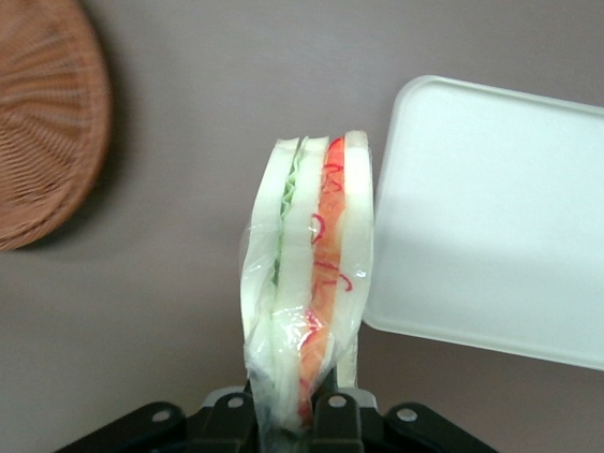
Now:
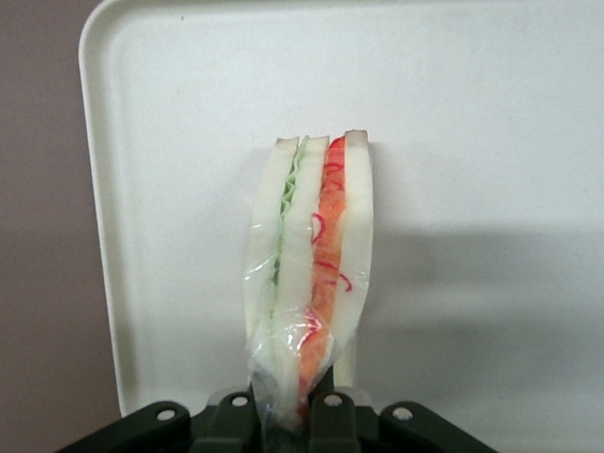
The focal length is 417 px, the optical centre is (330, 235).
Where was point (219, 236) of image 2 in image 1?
[440, 213]
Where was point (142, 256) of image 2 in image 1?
[393, 214]
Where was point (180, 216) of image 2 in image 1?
[422, 197]
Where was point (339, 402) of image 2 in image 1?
on the gripper
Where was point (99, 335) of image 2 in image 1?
hidden
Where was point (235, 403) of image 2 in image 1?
on the gripper
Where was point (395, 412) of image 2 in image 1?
on the gripper
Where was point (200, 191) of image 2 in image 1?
[437, 186]
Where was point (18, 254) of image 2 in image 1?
hidden
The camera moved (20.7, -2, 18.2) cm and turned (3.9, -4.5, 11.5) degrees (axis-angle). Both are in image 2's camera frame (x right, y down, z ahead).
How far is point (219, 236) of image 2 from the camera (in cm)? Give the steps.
Match in image 1: (440, 213)
Lens distortion: small
With the camera's turn undone = (440, 213) rotated by (-3.9, 4.5, -11.5) degrees = (471, 216)
Parallax in x = 471 - 219 = 252 px
Pixels from centre = 471 - 330 = 141 px
Depth = (focal length * move right - pixels from centre * move ahead) / parallax = (417 * 20.7 - 141 * 18.2) / 252 = (8631.9 - 2566.2) / 252 = 6065.7 / 252 = 24.1 cm
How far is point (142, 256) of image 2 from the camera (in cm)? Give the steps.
Match in image 1: (393, 214)
Lens distortion: small
With the camera's turn undone = (393, 214) rotated by (-3.9, 4.5, -11.5) degrees = (424, 227)
Parallax in x = 424 - 142 = 282 px
Pixels from centre = 424 - 330 = 94 px
Depth = (focal length * move right - pixels from centre * move ahead) / parallax = (417 * 20.7 - 94 * 18.2) / 282 = (8631.9 - 1710.8) / 282 = 6921.1 / 282 = 24.5 cm
